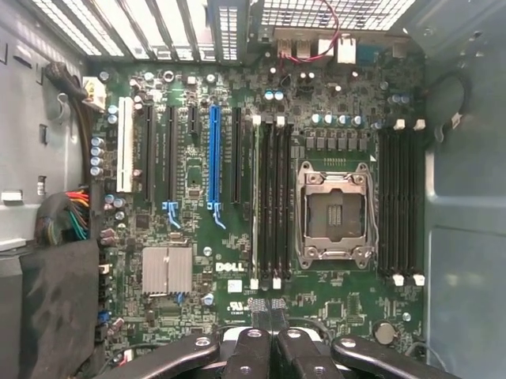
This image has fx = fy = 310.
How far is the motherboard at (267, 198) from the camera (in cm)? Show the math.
Actual size ≈ 30.0 cm
Endpoints: (104, 198), (418, 199)
Apparent size = √((418 − 104)² + (199 − 198)²) = 314 px
Depth = focal length × actual size / apparent size = 310 × 30.0 / 314 = 29.6 cm
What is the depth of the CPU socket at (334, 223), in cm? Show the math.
Actual size ≈ 8.4 cm
Endpoints: (334, 172), (334, 259)
Apparent size = 259 − 172 = 87 px
Depth = focal length × actual size / apparent size = 310 × 8.4 / 87 = 29.9 cm
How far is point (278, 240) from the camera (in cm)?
29.7
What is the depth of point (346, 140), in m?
0.303
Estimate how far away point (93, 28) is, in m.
0.237
